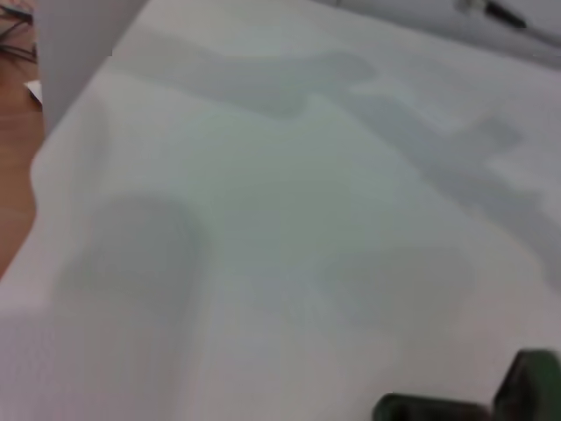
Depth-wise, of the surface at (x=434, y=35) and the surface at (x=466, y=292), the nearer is the surface at (x=466, y=292).
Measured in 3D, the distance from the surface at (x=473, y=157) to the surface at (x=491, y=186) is 4 cm.
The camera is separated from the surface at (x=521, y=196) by 47 cm.
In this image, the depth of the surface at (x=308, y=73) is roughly 52 cm.
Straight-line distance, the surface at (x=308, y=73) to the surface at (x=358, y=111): 7 cm.
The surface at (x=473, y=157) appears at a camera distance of 49 cm.
